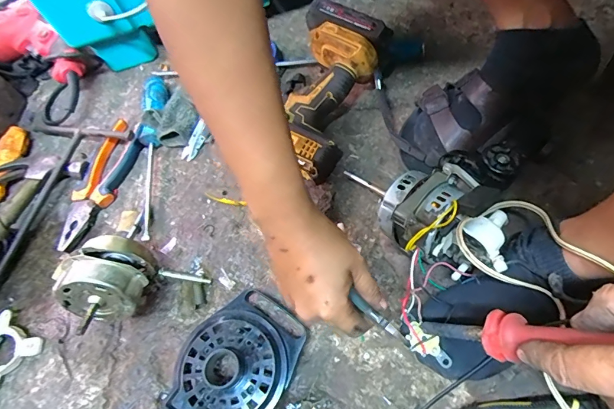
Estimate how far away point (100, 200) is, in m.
0.505
